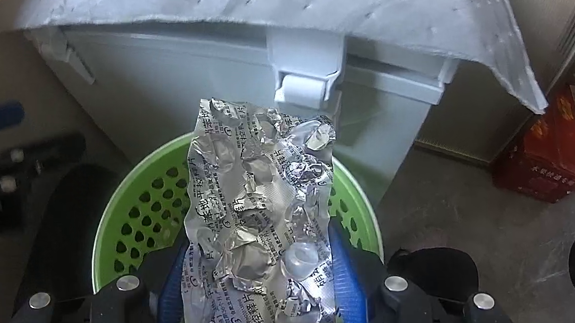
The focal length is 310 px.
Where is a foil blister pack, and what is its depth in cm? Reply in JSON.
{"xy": [257, 280], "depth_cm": 9.5}
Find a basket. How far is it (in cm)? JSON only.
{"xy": [143, 216], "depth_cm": 32.2}
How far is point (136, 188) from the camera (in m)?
0.30
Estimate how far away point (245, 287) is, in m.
0.09
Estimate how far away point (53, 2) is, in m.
0.23
